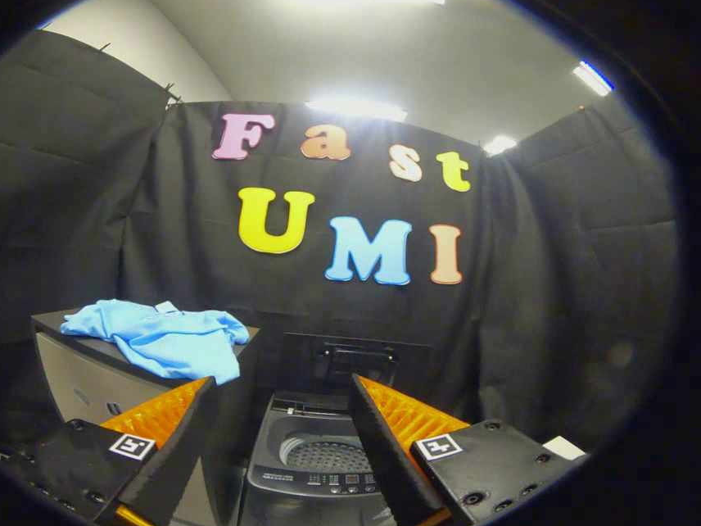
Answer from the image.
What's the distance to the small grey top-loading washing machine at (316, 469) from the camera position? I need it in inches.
About 12.0 in
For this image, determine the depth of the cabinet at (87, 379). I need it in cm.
About 20.6 cm
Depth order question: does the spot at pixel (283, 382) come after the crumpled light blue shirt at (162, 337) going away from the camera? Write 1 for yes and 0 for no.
1
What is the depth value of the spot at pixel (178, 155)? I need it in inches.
About 36.3 in
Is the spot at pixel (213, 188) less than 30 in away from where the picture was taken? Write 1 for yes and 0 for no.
0
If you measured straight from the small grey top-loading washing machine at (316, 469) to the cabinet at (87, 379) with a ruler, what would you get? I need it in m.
About 0.398 m
